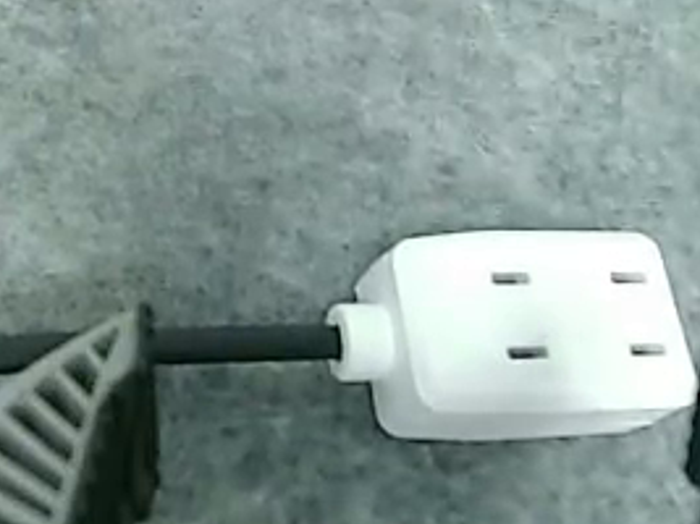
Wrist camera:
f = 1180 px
Find the depth of the white outlet socket block.
[1] 178 mm
[2] 124 mm
[3] 87 mm
[4] 254 mm
Answer:
[1] 178 mm
Ignore everything else; how wide is the white outlet socket block?
[1] 32 mm
[2] 21 mm
Answer:
[1] 32 mm
